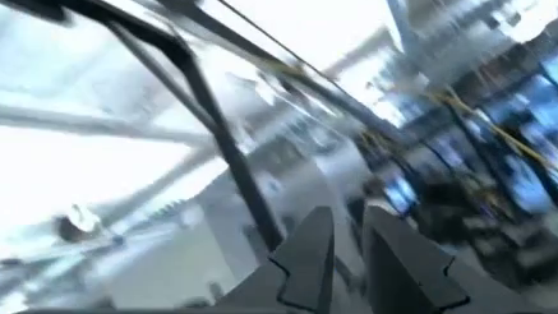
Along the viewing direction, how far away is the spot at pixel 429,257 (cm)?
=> 7.4 cm.
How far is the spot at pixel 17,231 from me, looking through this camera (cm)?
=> 400.8 cm.
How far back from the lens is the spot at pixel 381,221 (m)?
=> 0.093 m.
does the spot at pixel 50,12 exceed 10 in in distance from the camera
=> Yes.
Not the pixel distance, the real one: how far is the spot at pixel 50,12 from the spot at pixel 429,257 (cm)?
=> 78.3 cm.
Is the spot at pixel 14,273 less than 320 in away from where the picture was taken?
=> Yes.
